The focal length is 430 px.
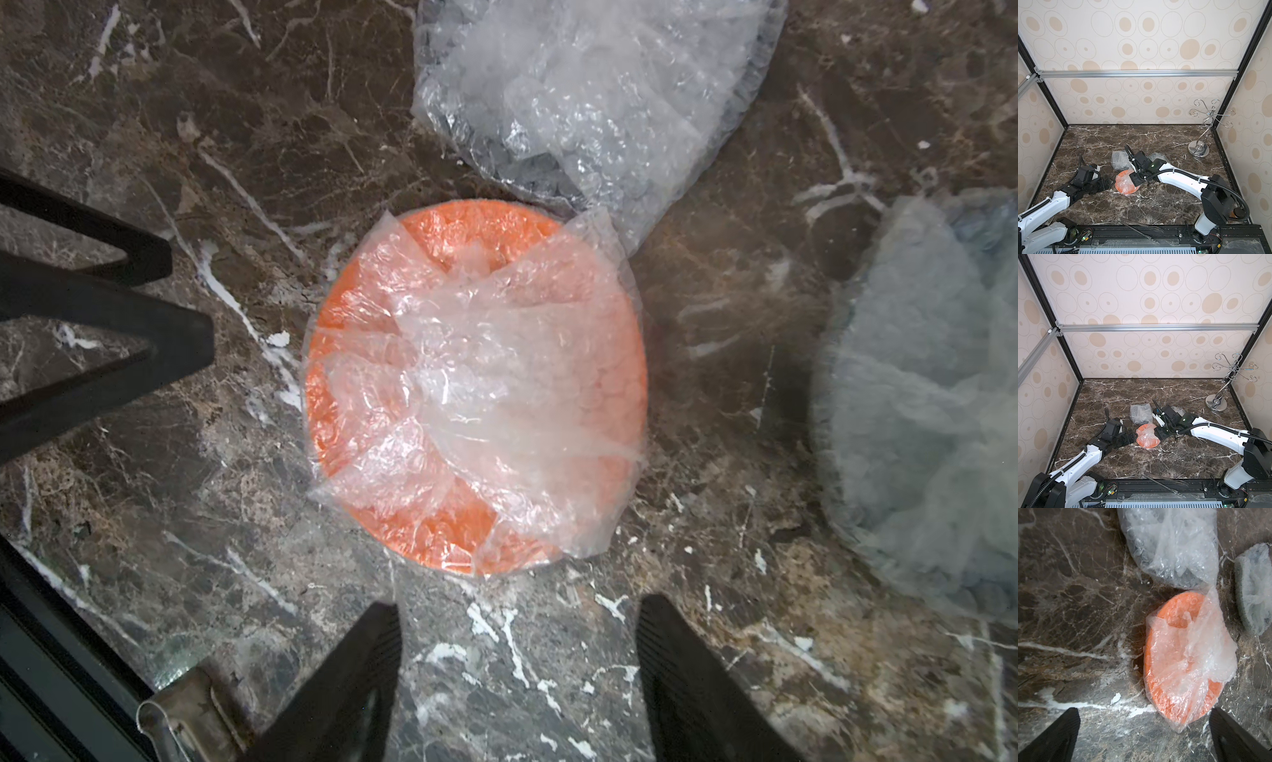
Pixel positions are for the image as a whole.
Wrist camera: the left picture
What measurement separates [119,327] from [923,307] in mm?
262

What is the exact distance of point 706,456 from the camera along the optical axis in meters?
0.189

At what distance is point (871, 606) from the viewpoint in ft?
0.584

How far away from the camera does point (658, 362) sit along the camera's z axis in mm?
193

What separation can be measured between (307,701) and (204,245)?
233 mm

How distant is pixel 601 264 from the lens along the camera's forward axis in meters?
0.168

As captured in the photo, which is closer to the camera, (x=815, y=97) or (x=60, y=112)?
(x=815, y=97)

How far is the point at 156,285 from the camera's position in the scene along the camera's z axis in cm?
23.0

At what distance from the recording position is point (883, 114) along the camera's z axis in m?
0.181

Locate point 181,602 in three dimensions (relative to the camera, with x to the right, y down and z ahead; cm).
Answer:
(-17.0, 10.7, 22.6)

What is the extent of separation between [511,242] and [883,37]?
0.183 meters

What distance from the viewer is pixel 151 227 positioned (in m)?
0.231

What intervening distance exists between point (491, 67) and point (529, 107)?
0.93 inches

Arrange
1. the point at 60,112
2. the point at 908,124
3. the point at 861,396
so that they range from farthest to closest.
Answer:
the point at 60,112 > the point at 908,124 > the point at 861,396

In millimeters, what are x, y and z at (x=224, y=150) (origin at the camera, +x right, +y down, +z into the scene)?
(-149, -113, 226)

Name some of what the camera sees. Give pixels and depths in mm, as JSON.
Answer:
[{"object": "orange dinner plate", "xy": [478, 220], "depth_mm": 185}]

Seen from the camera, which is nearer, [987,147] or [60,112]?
[987,147]

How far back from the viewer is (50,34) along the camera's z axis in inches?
9.54
